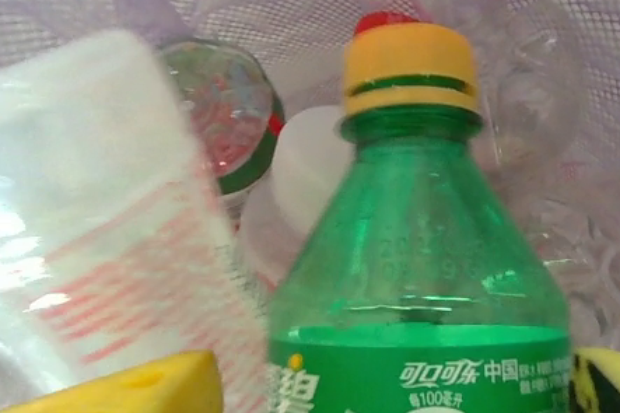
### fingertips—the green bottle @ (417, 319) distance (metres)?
About 0.013 m.

